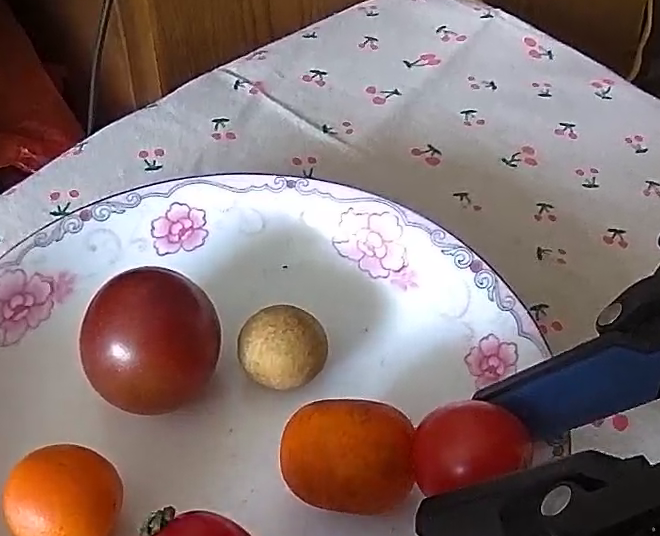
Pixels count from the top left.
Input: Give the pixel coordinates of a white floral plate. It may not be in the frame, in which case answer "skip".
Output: (300, 251)
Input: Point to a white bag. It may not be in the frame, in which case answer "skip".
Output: skip
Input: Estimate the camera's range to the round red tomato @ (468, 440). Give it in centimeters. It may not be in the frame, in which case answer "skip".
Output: 16.7
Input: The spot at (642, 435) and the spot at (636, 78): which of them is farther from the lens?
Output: spot at (636, 78)
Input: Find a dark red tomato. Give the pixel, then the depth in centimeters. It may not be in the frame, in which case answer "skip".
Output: (151, 340), 19.6 centimetres
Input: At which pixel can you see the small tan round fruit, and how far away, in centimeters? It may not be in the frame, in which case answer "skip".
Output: (281, 348), 21.0 centimetres
